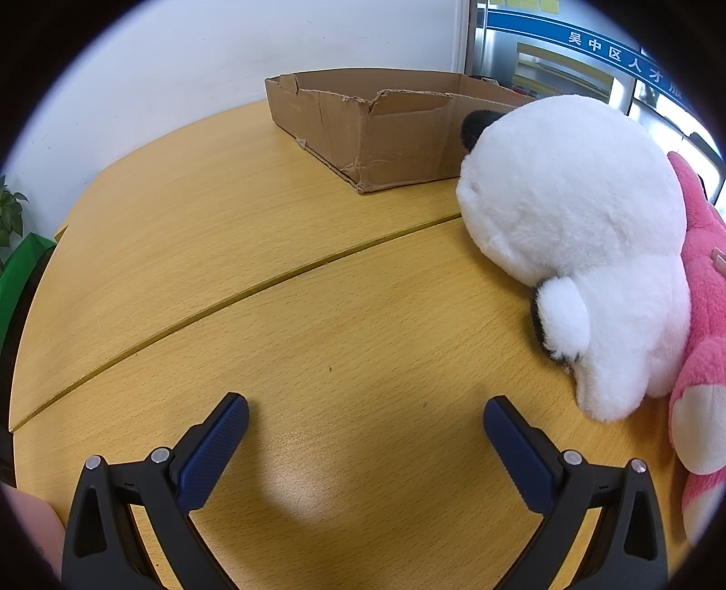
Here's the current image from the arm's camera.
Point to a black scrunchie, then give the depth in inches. can't see any black scrunchie
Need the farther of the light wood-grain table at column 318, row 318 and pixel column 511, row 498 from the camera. the light wood-grain table at column 318, row 318
